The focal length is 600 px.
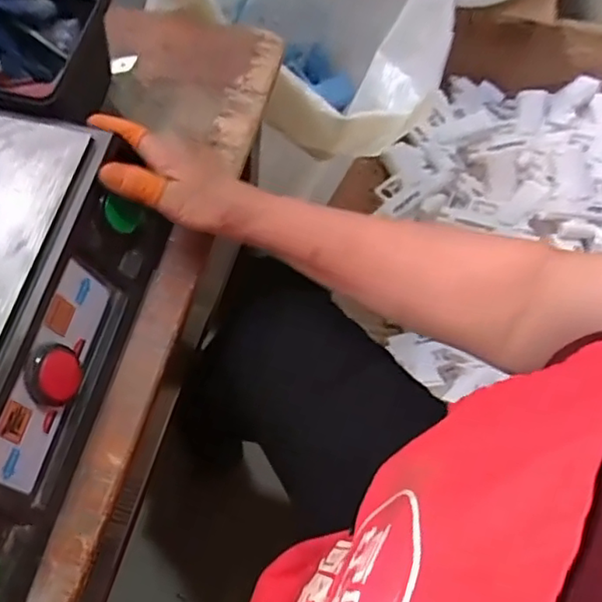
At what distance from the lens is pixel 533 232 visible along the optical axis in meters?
1.000

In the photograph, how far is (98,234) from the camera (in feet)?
1.512

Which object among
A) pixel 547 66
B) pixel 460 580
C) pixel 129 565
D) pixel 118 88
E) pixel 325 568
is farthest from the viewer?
pixel 547 66

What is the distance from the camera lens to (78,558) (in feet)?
1.245

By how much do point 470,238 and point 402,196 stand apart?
592 millimetres

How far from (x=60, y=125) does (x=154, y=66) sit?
175mm

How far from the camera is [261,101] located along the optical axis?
0.588m

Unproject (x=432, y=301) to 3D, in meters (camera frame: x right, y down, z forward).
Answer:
(0.086, 0.005, 0.459)

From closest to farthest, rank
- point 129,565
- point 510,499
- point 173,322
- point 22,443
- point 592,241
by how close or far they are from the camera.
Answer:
1. point 510,499
2. point 22,443
3. point 173,322
4. point 129,565
5. point 592,241

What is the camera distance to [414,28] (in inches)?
28.11

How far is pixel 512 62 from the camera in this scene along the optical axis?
1125 millimetres

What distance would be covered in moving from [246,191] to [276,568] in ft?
1.052

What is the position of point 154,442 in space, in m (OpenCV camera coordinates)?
(-0.157, 0.151, 0.603)

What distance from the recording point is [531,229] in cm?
100.4

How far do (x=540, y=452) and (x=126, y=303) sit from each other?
1.040 ft

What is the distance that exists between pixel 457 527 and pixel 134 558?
785 mm

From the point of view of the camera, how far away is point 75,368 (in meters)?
0.405

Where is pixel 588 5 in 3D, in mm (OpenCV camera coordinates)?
(504, -530, 1375)

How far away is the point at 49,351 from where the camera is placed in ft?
1.286

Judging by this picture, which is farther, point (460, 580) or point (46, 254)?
point (46, 254)

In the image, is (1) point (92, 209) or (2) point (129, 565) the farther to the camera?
(2) point (129, 565)

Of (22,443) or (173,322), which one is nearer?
(22,443)

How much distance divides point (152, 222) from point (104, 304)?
0.078 meters
